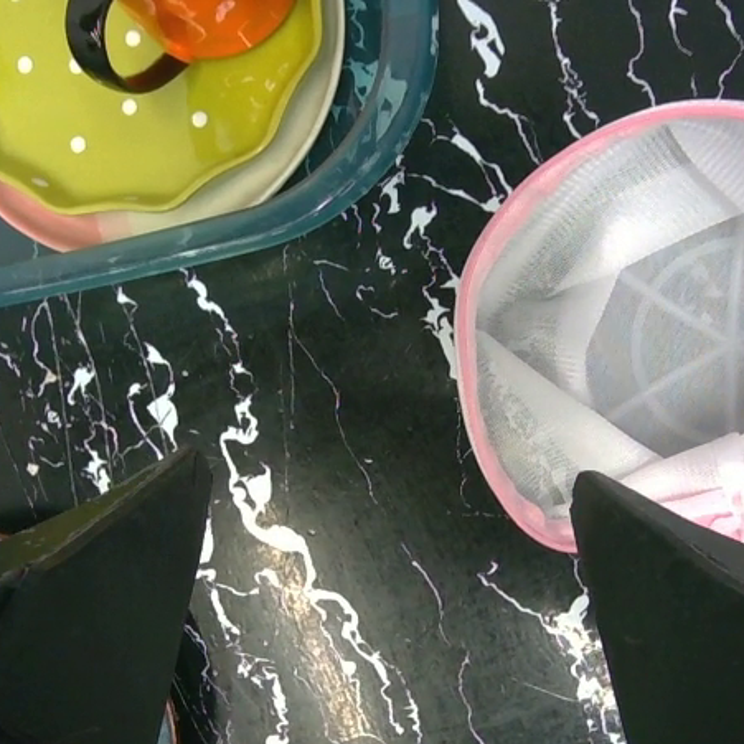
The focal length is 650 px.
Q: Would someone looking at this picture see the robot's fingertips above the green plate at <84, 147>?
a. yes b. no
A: b.
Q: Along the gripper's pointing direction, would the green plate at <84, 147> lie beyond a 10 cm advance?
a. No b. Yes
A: b.
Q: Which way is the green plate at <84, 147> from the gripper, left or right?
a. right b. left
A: b.
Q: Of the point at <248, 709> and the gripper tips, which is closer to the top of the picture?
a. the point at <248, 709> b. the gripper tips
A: b.
